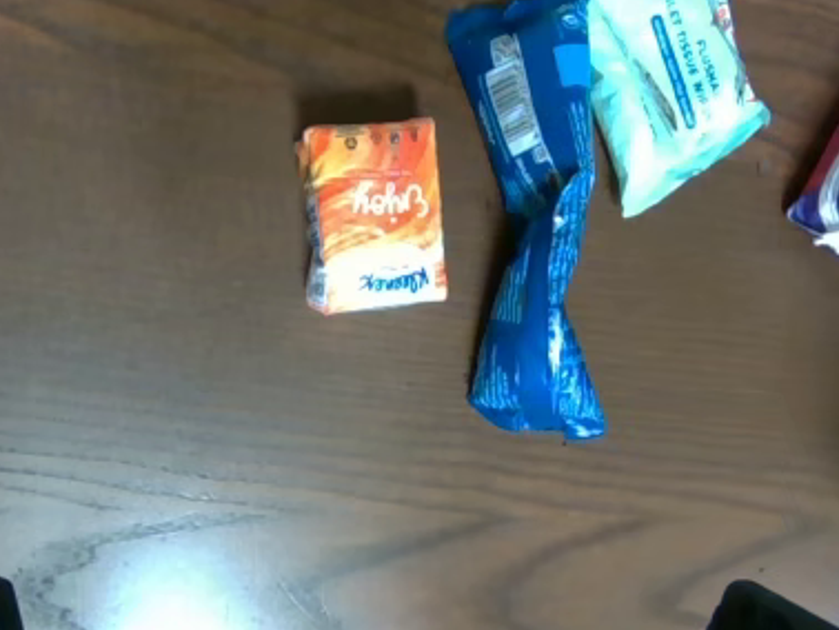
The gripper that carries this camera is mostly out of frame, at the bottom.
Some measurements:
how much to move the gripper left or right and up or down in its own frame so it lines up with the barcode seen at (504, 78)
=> Move the gripper 58 mm right and 48 mm up.
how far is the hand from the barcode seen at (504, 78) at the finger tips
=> 253 mm away.
